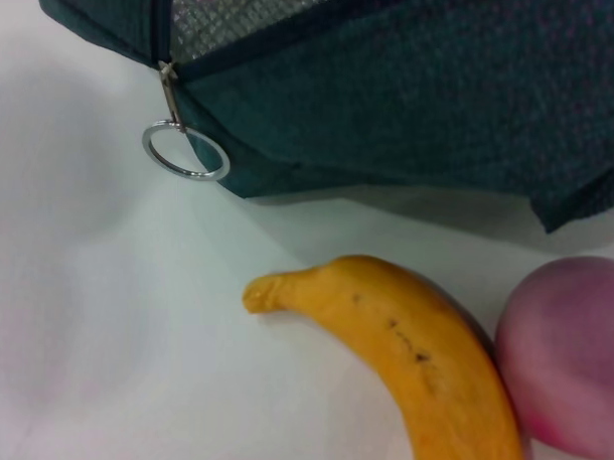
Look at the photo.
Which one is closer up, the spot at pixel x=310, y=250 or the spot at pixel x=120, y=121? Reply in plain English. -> From the camera's viewpoint, the closer of the spot at pixel x=310, y=250 and the spot at pixel x=120, y=121 is the spot at pixel x=310, y=250.
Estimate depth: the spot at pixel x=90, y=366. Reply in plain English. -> From the viewpoint of this photo, the spot at pixel x=90, y=366 is 9.9 inches away.
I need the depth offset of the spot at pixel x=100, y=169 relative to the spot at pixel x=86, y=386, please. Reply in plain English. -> The spot at pixel x=100, y=169 is more remote from the camera than the spot at pixel x=86, y=386 by 1.7 inches.
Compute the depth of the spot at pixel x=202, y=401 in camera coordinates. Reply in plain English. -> In this image, the depth of the spot at pixel x=202, y=401 is roughly 9.4 inches.
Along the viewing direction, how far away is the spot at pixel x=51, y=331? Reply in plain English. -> The estimated depth of the spot at pixel x=51, y=331 from the camera is 10.2 inches.
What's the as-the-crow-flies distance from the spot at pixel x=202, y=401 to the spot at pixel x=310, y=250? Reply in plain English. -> The distance from the spot at pixel x=202, y=401 to the spot at pixel x=310, y=250 is 2.9 inches.
